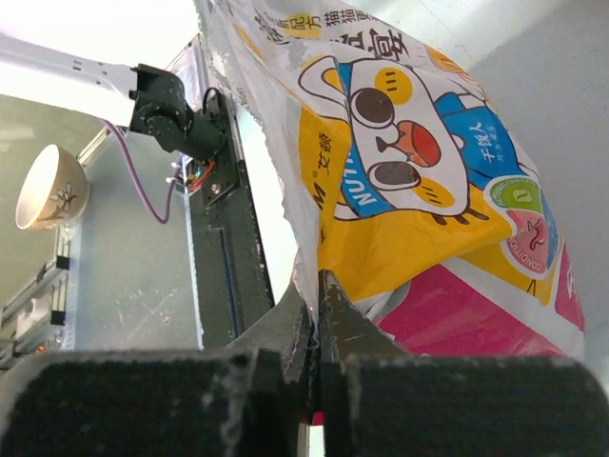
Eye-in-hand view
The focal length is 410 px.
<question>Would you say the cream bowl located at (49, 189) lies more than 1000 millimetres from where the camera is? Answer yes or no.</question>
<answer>no</answer>
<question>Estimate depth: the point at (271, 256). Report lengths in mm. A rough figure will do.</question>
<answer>504 millimetres</answer>
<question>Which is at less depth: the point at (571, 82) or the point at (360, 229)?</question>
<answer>the point at (360, 229)</answer>
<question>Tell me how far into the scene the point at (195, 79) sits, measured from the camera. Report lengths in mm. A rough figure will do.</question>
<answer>755 millimetres</answer>
